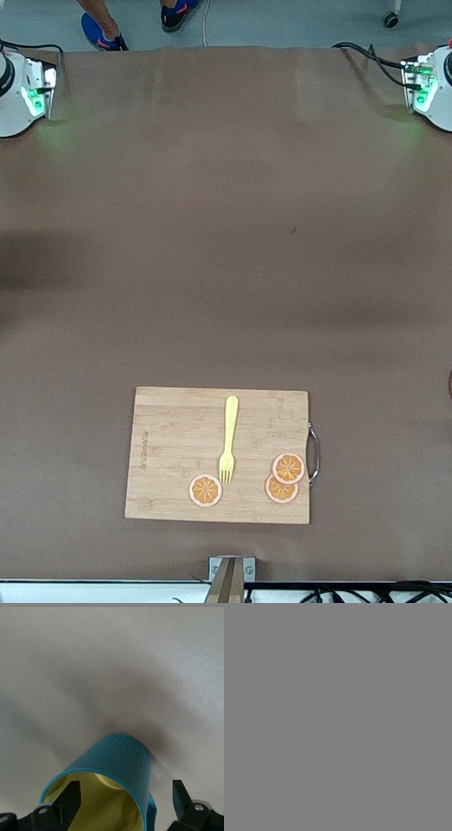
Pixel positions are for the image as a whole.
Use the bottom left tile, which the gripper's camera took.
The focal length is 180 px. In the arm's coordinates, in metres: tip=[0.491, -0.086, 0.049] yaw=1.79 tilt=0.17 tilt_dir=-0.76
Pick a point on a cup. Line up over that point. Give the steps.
Cup: pixel (121, 763)
Going straight down, the gripper lands at: (135, 760)
Gap right in the image ≈ -0.002 m
Gap up in the image ≈ 0.028 m
Image right, in the arm's axes = (cos(yaw), sin(yaw)) = (cos(1.79), sin(1.79)) = (-0.217, 0.976)
Image up, in the arm's axes = (-sin(yaw), cos(yaw)) = (-0.976, -0.217)
Move = gap right × image right + gap up × image up = -0.002 × (-0.217, 0.976) + 0.028 × (-0.976, -0.217) = (-0.027, -0.008) m
New position = tip + move = (0.491, -0.086) + (-0.027, -0.008) = (0.464, -0.094) m
Distance to move = √((-0.027)² + (-0.008)²) = 0.028 m
Already lined up (within 0.02 m)? 0.028 ≥ 0.02, so no
